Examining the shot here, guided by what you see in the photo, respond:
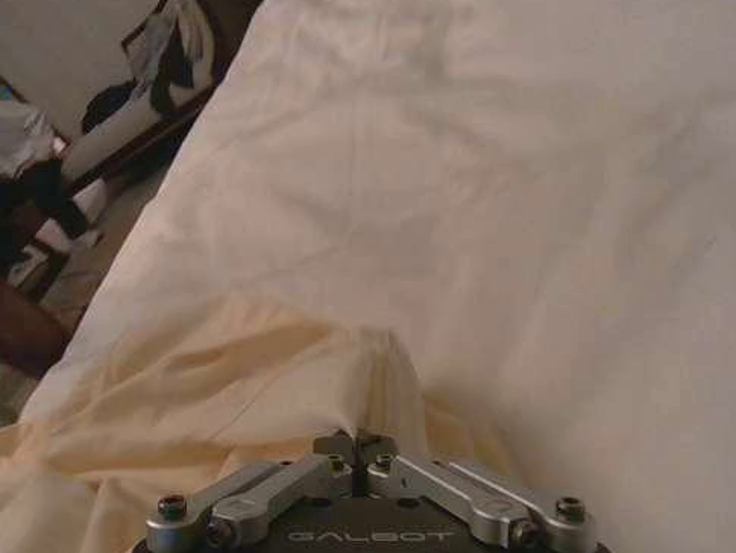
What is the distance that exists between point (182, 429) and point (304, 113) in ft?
1.43

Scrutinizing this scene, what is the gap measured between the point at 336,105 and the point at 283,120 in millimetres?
107

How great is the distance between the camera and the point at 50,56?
150.94 inches

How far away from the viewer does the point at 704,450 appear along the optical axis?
226 millimetres

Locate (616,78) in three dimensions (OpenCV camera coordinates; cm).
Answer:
(17.0, -13.6, 42.9)

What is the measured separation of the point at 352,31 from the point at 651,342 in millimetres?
689

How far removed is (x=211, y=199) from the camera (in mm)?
673

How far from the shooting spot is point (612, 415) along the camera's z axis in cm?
25.1

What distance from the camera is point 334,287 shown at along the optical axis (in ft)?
1.42

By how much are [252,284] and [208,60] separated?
2762 mm

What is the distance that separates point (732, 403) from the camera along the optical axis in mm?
233

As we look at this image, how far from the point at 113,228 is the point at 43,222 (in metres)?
0.57

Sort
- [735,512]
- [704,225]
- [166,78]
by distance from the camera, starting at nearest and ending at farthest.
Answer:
[735,512] < [704,225] < [166,78]

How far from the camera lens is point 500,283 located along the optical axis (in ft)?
1.11

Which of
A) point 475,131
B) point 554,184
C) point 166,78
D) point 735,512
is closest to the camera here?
point 735,512

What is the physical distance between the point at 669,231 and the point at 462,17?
1.359 ft

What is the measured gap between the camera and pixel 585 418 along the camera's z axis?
0.26 metres

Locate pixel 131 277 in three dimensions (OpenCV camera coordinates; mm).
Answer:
(-278, 1, 677)

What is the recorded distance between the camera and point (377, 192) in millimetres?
503

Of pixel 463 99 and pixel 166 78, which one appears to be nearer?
pixel 463 99

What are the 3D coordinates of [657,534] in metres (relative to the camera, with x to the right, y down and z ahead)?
(0.102, 0.091, 0.213)

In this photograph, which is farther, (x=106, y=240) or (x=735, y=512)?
(x=106, y=240)

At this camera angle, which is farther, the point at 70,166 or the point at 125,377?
the point at 70,166
